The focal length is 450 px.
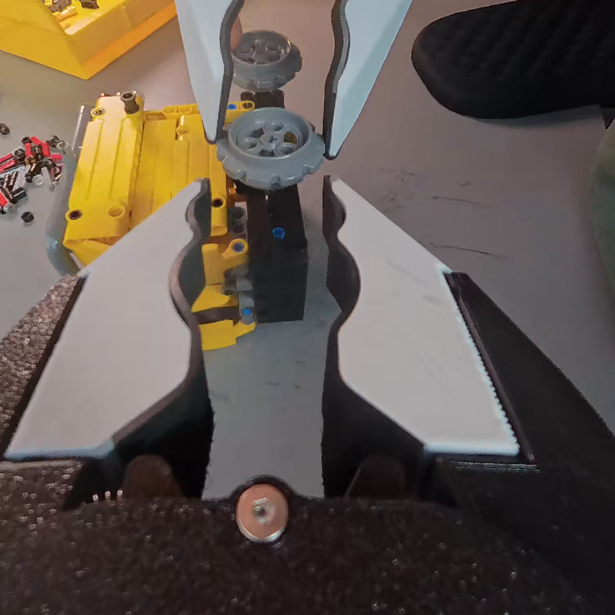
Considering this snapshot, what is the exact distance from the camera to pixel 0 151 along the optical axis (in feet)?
1.093

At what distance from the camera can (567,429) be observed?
0.239ft

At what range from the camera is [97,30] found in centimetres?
34.0

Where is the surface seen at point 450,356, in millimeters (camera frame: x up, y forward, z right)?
(-7, 82, 24)

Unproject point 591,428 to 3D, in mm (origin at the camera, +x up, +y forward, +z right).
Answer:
(-17, 73, 41)

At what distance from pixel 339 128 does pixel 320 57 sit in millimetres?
263

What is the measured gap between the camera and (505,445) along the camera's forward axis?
70mm

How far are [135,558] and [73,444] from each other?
2.0 centimetres

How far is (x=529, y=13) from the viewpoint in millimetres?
338

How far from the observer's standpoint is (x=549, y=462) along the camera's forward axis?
0.069 meters

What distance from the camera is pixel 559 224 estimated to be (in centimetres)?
26.4

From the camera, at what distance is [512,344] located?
3.32 inches

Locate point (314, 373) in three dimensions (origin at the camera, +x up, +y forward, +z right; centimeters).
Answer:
(-3.0, 23.2, 0.2)

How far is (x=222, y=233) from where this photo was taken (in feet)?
0.601
